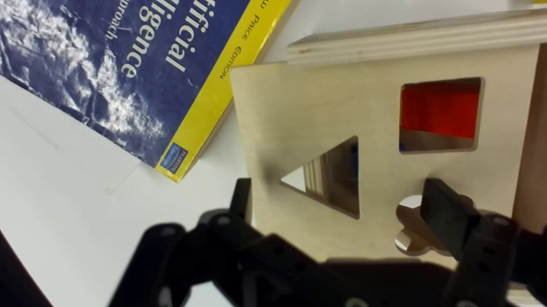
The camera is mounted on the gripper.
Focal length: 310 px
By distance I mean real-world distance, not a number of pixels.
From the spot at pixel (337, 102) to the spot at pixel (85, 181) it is 31.3 centimetres.
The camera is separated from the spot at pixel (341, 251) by 18.0 centimetres.
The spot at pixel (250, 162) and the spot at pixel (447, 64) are 10.7 centimetres apart.
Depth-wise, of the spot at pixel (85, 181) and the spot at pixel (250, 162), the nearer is the spot at pixel (250, 162).
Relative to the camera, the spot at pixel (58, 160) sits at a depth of 34.1 centimetres.
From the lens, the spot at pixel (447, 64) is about 13.9 centimetres away.
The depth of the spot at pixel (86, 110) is 26.8 centimetres.
